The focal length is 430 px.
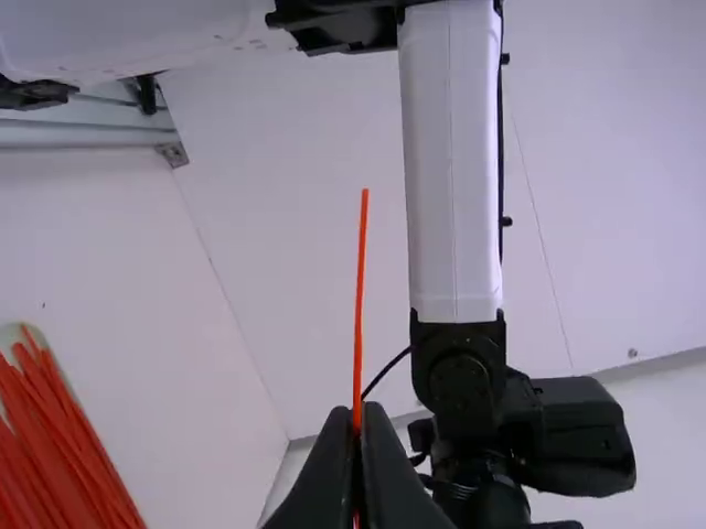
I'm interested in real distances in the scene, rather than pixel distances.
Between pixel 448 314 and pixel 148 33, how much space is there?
9.47 inches

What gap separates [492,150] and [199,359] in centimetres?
61.9

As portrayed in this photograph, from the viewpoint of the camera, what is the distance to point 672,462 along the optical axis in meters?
0.647

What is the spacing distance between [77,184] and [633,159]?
844 millimetres

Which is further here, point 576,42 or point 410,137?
point 576,42

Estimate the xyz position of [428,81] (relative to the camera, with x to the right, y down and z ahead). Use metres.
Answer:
(0.040, -0.101, 0.231)

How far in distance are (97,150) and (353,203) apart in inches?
15.93

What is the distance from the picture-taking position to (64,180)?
0.540 m

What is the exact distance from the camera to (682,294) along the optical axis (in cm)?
77.0

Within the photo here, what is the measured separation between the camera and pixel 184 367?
26.36 inches

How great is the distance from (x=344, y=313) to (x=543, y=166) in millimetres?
442

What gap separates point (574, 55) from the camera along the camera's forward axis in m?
0.677

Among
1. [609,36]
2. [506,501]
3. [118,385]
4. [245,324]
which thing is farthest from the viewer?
[245,324]

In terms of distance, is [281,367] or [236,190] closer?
[236,190]

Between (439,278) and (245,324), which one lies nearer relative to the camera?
(439,278)

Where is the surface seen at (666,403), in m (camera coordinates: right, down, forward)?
(0.538, 0.232, 0.737)

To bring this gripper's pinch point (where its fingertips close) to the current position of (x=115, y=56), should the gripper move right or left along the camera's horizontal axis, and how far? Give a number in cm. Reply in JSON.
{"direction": "left", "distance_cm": 14.6}

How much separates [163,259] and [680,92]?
34.12 inches

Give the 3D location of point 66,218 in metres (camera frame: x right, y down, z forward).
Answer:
(-0.354, -0.063, 0.527)

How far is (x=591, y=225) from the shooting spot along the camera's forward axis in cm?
75.0

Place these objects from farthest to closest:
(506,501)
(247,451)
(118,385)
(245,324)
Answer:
(245,324) → (247,451) → (118,385) → (506,501)

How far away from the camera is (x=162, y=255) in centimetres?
69.4

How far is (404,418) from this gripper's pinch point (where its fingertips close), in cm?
85.5

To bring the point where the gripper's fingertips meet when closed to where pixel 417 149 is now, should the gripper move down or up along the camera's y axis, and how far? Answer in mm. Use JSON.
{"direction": "up", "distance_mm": 102}

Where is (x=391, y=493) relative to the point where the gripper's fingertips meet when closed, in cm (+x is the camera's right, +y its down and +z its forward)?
(0.4, -0.4, -3.6)

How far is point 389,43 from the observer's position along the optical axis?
0.925 feet

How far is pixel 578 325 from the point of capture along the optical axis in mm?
803
